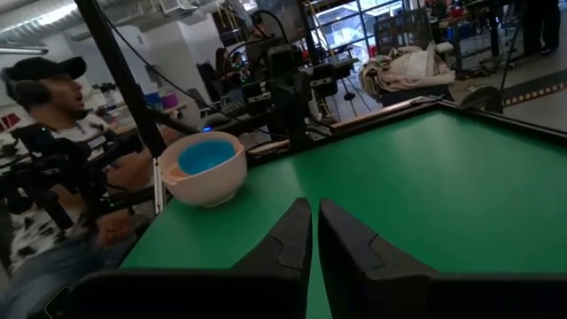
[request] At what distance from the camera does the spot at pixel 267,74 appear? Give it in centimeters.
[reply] The spot at pixel 267,74 sits about 57.1 centimeters away.
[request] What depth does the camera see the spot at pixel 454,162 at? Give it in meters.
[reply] About 0.456 meters from the camera.
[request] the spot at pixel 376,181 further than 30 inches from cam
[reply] No
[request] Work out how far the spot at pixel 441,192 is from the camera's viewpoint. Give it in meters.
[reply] Somewhere near 0.396 meters.
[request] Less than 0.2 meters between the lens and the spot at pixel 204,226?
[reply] No
